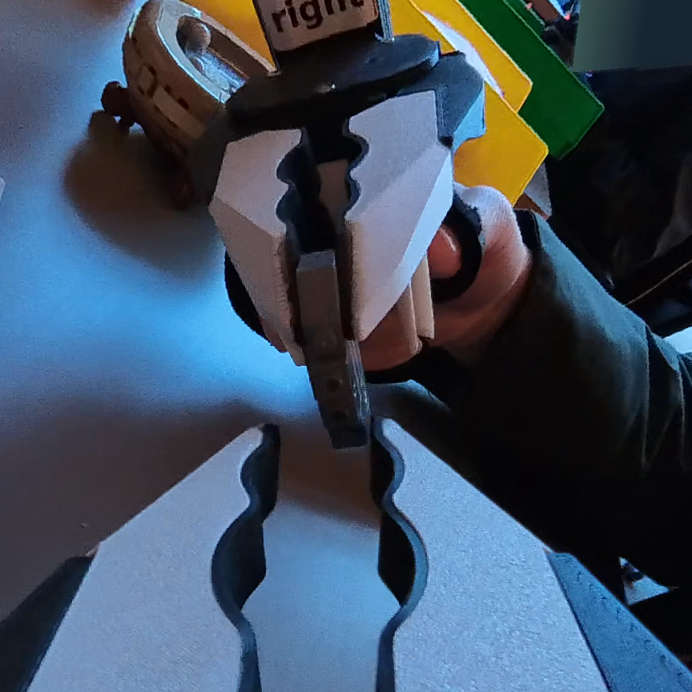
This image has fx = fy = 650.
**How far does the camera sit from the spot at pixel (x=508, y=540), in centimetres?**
9.4

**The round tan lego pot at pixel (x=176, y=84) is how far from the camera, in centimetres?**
30.5

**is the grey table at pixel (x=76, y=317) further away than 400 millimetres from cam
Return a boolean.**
false

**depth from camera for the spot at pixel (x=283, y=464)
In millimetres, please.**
261

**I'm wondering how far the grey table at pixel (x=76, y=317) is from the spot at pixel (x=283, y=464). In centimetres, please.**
9.6

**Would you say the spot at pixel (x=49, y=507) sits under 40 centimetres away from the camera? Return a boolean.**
true

